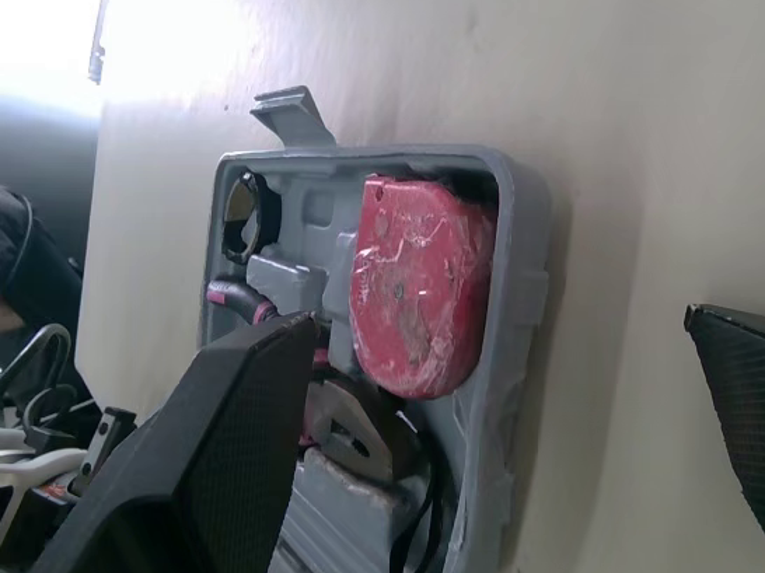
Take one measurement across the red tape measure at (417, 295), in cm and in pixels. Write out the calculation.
Physical size ≈ 5.6 cm
Edges: (405, 398), (431, 181)
Size in the image = √((431 − 405)² + (398 − 181)²) = 219 px
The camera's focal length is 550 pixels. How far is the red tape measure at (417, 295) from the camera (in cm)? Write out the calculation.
Depth = focal length × physical size / size in the image = 550 × 5.6 / 219 = 14.1 cm
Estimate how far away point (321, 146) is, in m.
0.180
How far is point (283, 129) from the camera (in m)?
0.190
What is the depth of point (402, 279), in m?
0.148
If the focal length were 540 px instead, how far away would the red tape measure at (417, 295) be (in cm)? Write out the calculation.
Depth = focal length × physical size / size in the image = 540 × 5.6 / 219 = 13.8 cm
